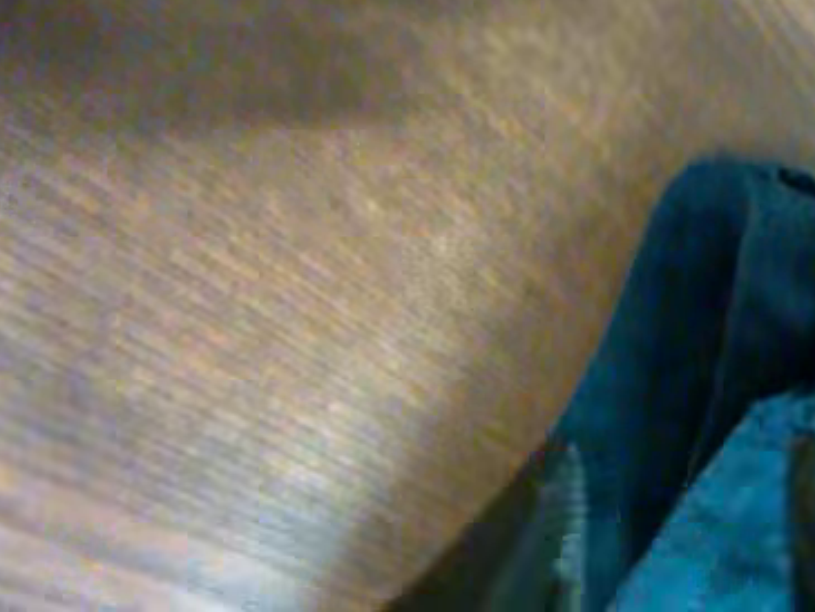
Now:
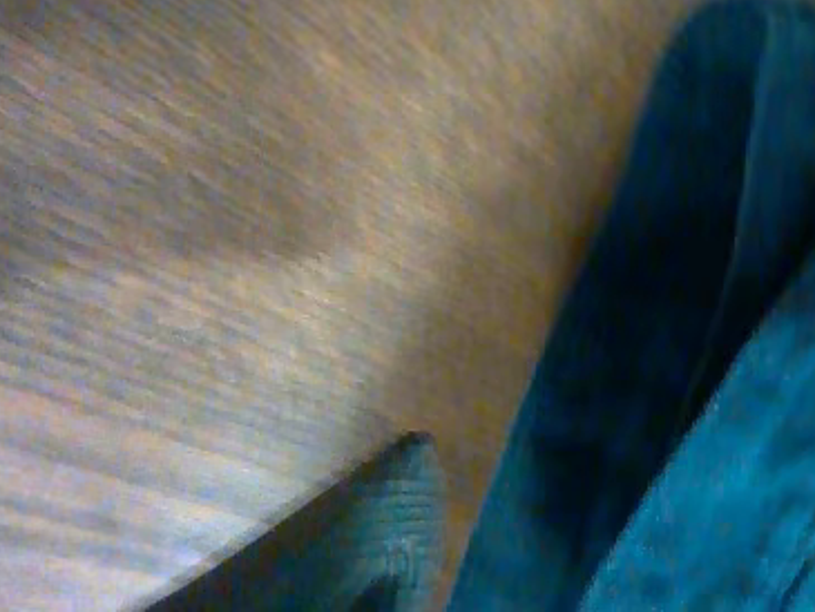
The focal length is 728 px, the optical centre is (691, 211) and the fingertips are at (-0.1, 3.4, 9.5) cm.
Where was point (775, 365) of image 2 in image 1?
[718, 500]
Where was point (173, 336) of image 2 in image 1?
[213, 445]
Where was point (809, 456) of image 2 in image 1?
[754, 582]
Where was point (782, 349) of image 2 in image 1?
[725, 487]
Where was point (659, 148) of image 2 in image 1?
[651, 288]
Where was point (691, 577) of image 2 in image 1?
out of view
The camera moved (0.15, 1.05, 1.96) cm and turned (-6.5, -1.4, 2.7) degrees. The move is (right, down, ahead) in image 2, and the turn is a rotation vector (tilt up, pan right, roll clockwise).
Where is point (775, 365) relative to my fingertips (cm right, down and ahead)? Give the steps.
Same point in image 1: (718, 500)
Lens distortion: too large to triangulate
Depth by eye ≈ 15.8 cm
Right of the camera = (x - centre x) × depth / focal length = (775 - 691) × 15.8 / 728 = 1.8 cm
Down from the camera = (y - centre y) × depth / focal length = (365 - 211) × 15.8 / 728 = 3.3 cm
Offset = (right, down, depth) - fingertips = (1.8, 3.3, 15.8) - (-0.1, 3.4, 9.5) = (1.9, -0.1, 6.3) cm
If I closed now, would that point be between the fingertips? no
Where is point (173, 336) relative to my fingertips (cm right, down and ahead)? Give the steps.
Same point in image 1: (213, 445)
Lens distortion: small
With the camera's turn undone = (213, 445) rotated by (6.5, 1.4, -2.7) degrees = (261, 375)
Shift in x = 261 - 173 = 88 px
Pixels from centre = 261 - 691 = -430 px
Depth = (focal length × move right - pixels from centre × move ahead) / shift = (728 × 0.15 - (-430) × 1.96) / 88 = (109.2 - (-842.8)) / 88 = 952 / 88 = 10.8 cm
Right of the camera = (x - centre x) × depth / focal length = (173 - 691) × 10.8 / 728 = -7.7 cm
Down from the camera = (y - centre y) × depth / focal length = (336 - 211) × 10.8 / 728 = 1.9 cm
Offset = (right, down, depth) - fingertips = (-7.7, 1.9, 10.8) - (-0.1, 3.4, 9.5) = (-7.6, -1.5, 1.3) cm
If I closed now, would that point be between the fingertips? no
